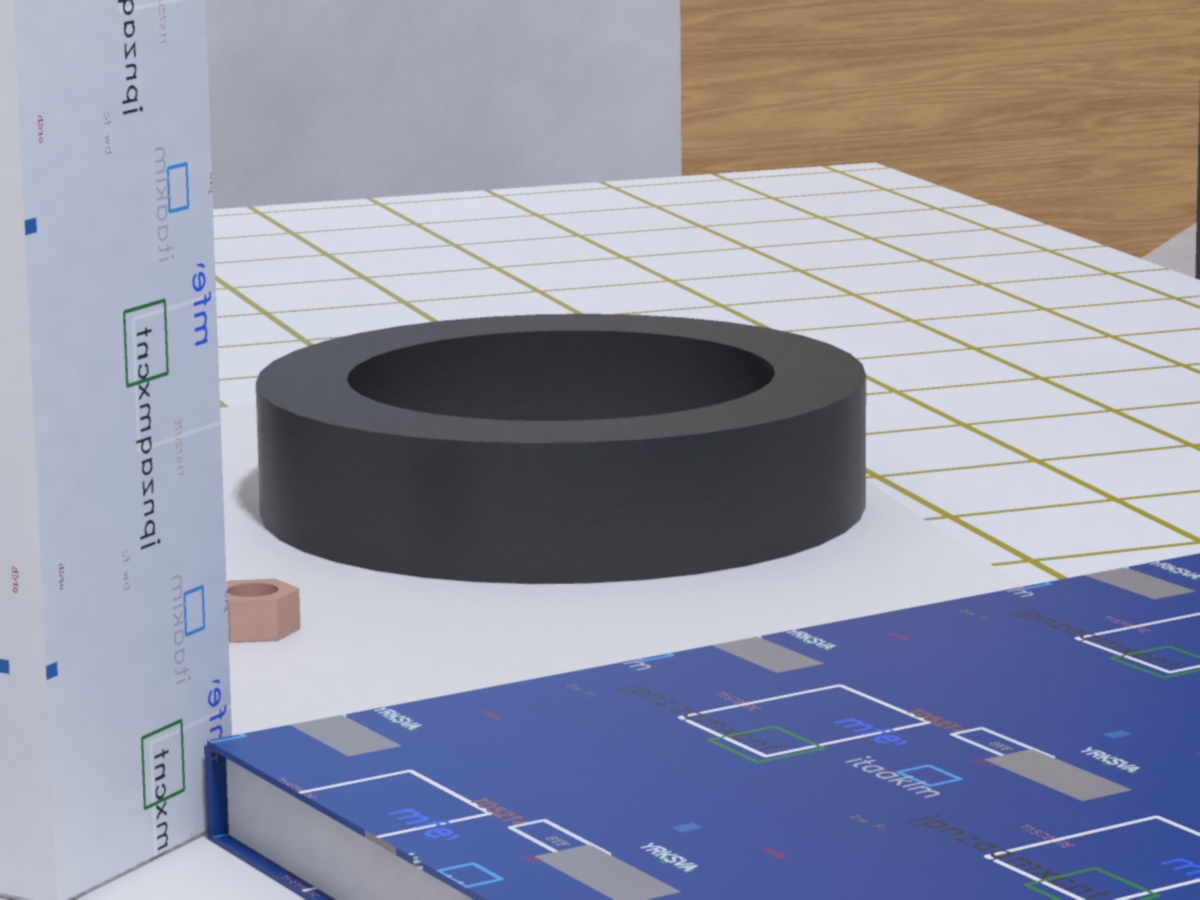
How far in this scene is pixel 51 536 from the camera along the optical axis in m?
0.482

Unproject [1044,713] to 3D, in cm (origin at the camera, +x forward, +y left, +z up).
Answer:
(52.0, -6.0, -3.5)

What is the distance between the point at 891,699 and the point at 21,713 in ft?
0.391

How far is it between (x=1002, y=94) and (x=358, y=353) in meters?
2.959

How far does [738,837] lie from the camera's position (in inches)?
18.59

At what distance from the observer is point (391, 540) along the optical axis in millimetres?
647

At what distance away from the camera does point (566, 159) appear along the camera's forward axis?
1.241 metres

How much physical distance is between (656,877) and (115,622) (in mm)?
83

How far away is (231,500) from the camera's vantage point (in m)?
0.699

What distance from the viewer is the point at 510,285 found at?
90.7 centimetres

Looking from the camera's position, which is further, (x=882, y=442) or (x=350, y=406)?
(x=882, y=442)

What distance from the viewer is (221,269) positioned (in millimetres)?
931

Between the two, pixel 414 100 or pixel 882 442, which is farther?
pixel 414 100

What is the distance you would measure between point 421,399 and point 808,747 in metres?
0.224

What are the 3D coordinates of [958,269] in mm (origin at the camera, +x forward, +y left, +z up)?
(919, -85, 43)

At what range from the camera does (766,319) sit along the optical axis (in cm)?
86.4

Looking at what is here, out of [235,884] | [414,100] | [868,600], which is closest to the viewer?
[235,884]

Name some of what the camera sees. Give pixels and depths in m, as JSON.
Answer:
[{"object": "nut", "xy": [262, 610], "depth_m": 0.608}]
